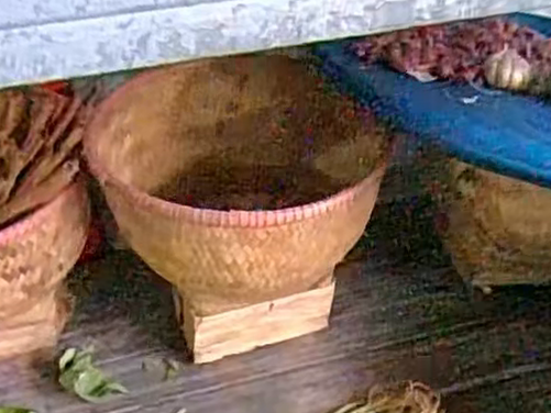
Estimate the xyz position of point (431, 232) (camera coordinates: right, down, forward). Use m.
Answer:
(0.160, 0.027, 0.769)

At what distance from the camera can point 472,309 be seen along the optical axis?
2.546 feet

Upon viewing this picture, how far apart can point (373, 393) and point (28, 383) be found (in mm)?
331

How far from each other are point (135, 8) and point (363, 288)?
0.550 m

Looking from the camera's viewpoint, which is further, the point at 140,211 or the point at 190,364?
the point at 190,364

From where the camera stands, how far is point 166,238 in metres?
0.610

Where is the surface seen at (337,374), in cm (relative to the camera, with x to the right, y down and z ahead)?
(5.9, 16.1, 72.1)

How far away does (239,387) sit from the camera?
714 millimetres

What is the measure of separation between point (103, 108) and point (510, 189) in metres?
0.397

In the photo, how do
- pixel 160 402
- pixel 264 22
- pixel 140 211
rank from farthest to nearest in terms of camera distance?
pixel 160 402
pixel 140 211
pixel 264 22

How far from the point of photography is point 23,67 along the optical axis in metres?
0.279

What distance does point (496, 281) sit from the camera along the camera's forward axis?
771mm

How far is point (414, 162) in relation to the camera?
749 mm

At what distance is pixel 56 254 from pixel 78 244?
0.034 m

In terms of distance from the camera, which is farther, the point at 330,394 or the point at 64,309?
the point at 64,309

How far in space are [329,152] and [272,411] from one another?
0.265 m

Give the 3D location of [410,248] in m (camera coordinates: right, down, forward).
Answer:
(0.140, 0.044, 0.777)

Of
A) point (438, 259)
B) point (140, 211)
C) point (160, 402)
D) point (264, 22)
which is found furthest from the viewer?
point (438, 259)

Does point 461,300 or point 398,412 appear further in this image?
point 461,300

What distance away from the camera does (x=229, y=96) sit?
0.829 m

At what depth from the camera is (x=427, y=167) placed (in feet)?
2.452

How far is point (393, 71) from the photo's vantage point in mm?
764

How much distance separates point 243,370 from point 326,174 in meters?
0.215
